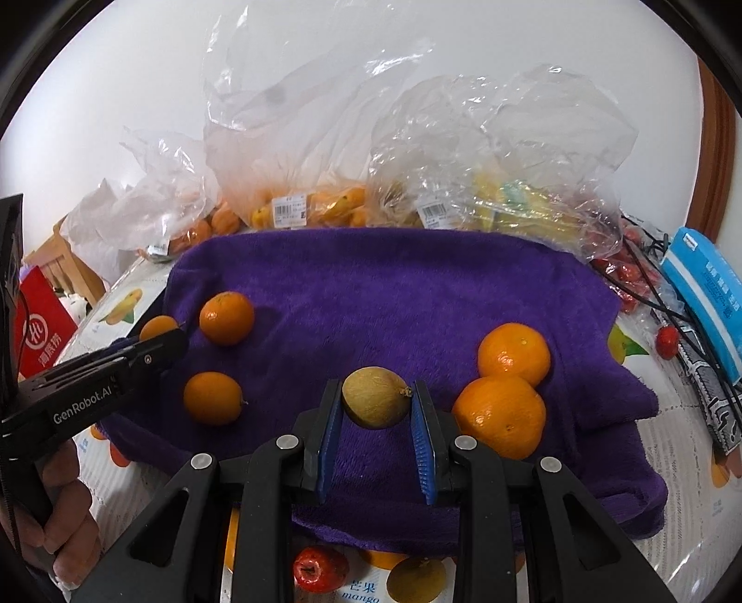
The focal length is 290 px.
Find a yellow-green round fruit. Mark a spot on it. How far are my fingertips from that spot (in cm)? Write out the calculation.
Where the fingertips would meet: pixel (379, 394), depth ~ 12.9 cm
Yellow-green round fruit: pixel (375, 396), depth ~ 10.2 cm
Ahead = object depth - fingertip depth = 10.2 - 12.9 = -2.7 cm
Right of the fingertips ~ -0.1 cm
Down from the fingertips ~ -0.7 cm
Total distance = sqrt(ahead**2 + right**2 + down**2) = sqrt((-2.7)**2 + (-0.1)**2 + (-0.7)**2) = 2.8 cm
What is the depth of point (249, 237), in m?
0.246
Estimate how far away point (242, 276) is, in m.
0.248
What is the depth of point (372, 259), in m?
0.234
